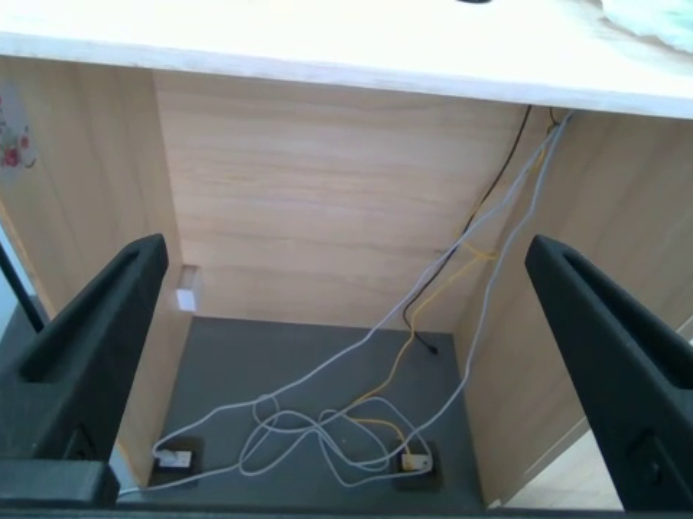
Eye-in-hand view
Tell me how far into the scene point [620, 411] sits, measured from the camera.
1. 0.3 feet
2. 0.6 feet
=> 1
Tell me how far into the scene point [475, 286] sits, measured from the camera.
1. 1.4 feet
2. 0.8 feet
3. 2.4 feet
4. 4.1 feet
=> 4
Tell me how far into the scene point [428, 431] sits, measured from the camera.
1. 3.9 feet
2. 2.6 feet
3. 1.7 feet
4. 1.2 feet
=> 1
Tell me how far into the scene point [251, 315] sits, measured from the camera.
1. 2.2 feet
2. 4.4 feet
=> 2
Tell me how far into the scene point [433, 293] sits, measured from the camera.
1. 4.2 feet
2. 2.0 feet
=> 1
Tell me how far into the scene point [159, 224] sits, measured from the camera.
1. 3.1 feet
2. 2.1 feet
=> 1
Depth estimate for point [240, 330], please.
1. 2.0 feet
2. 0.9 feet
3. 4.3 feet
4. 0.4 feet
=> 3
